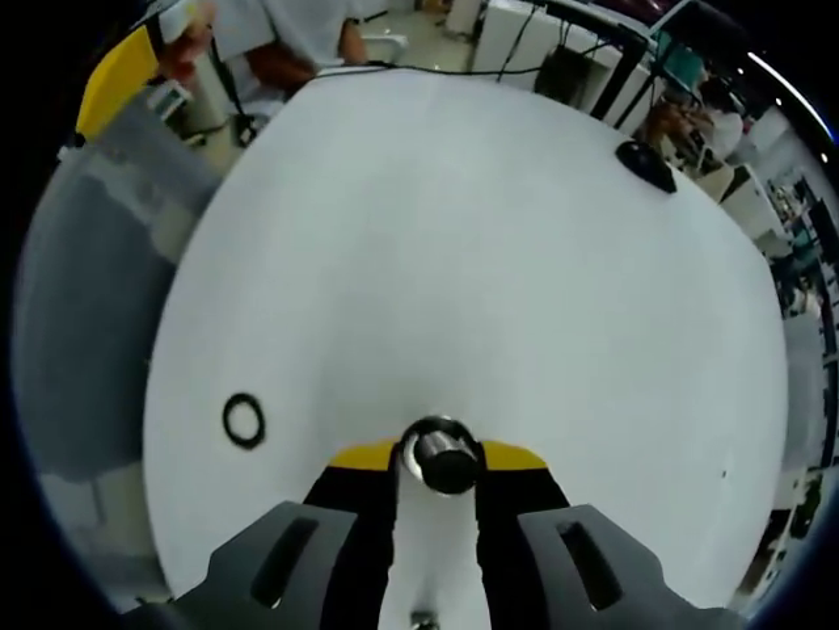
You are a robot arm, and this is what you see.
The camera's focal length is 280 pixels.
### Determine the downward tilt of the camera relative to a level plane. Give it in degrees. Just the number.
71

